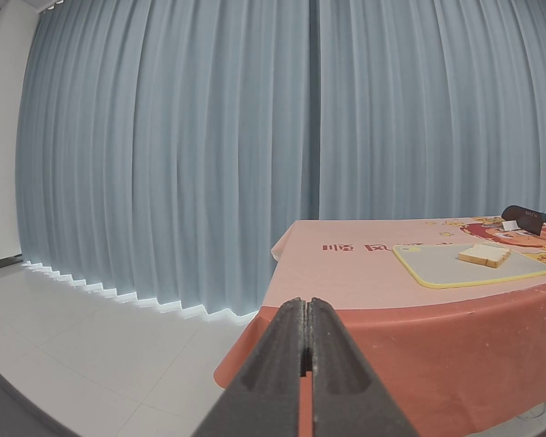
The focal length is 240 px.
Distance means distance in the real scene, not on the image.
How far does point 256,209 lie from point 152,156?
77.2 centimetres

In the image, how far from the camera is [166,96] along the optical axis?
1335mm

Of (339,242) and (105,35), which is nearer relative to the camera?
(339,242)

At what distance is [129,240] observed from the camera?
5.137 feet

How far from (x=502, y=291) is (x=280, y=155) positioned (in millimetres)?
1166

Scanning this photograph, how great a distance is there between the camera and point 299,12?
109.0 cm

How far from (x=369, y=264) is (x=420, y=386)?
0.680 feet

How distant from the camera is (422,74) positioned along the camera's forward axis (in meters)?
1.03

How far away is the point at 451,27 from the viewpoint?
949 mm

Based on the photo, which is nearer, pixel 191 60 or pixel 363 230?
pixel 363 230

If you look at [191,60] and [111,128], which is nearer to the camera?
[191,60]

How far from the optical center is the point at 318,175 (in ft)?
4.06

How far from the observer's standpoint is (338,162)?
1247mm

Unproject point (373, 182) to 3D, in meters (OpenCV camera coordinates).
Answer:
(0.574, -0.195, 1.260)

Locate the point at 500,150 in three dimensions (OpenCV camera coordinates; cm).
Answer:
(141.9, -37.9, 103.4)

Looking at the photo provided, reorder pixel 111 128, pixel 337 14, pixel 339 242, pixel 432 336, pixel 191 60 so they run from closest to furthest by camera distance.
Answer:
pixel 432 336, pixel 339 242, pixel 337 14, pixel 191 60, pixel 111 128

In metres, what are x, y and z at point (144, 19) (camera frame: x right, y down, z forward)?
(-1.023, -1.431, 1.268)

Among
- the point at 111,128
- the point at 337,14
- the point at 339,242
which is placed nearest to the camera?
the point at 339,242

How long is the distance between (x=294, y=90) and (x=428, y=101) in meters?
0.80

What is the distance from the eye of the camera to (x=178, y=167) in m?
1.41

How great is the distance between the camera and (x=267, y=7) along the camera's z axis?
1.12 m

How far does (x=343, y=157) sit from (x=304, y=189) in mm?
285

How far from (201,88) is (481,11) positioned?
204.1 cm
